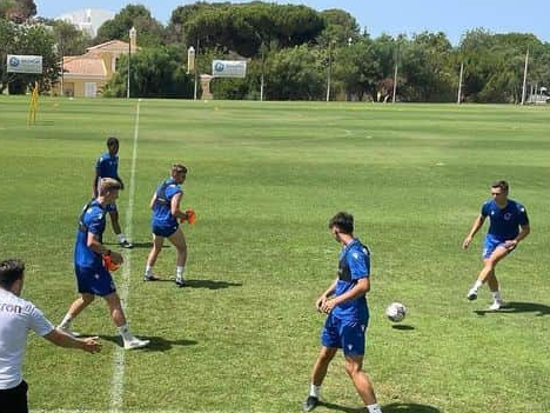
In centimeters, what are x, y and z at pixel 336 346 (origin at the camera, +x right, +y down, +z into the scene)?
(61, 141, 894)

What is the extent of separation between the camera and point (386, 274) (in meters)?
16.0

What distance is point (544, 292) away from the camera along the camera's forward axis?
1541 centimetres

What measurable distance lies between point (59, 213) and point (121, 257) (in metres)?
4.93

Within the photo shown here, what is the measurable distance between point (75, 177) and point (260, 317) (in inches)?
609

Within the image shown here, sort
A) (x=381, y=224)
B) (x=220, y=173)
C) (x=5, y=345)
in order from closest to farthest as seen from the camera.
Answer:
(x=5, y=345) → (x=381, y=224) → (x=220, y=173)

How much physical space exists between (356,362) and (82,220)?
3664 mm

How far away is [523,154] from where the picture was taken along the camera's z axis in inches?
1492

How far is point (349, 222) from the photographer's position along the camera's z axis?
871cm

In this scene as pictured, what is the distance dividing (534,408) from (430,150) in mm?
29600

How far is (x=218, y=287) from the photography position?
14429mm

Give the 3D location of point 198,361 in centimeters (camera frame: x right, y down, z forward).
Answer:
(-93, 188, 1058)

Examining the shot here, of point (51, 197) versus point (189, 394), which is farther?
point (51, 197)

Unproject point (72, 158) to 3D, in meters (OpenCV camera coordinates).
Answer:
(-7.36, -1.79, 31.60)

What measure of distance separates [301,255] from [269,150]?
19.8 m

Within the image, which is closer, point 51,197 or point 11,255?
point 11,255

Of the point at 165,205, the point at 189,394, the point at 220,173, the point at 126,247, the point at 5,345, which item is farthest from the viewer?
the point at 220,173

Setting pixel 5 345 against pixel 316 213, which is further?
pixel 316 213

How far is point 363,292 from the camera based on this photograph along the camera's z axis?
336 inches

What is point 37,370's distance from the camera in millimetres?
9881

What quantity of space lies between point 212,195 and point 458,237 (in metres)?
7.16

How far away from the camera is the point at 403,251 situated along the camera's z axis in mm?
18213

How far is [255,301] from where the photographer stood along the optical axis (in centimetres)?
1364
